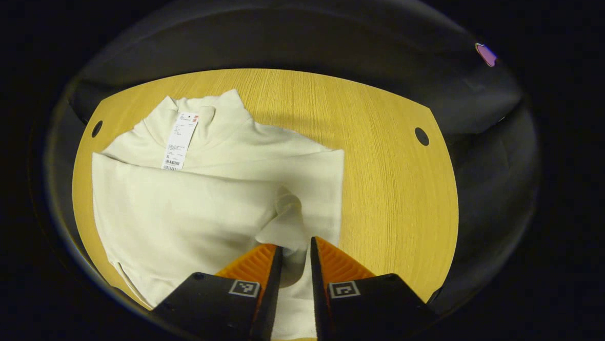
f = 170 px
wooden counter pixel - (396, 190)
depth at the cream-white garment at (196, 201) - 18 cm
